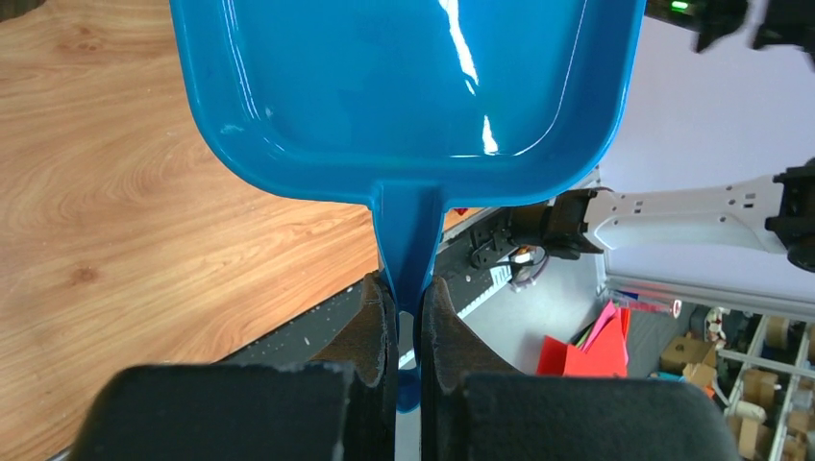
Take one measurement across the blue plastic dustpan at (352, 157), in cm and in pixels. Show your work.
Real span ≈ 10.6 cm
Edges: (219, 157), (600, 157)
Span in pixels = 600 - 219 = 381 px
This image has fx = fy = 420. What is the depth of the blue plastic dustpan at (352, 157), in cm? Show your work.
Depth = focal length · real span / span in pixels = 420 · 10.6 / 381 = 11.7 cm
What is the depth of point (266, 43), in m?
0.120
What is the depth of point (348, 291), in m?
0.464
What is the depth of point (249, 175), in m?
0.115
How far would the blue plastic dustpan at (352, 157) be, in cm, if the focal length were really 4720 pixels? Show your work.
Depth = focal length · real span / span in pixels = 4720 · 10.6 / 381 = 131.3 cm
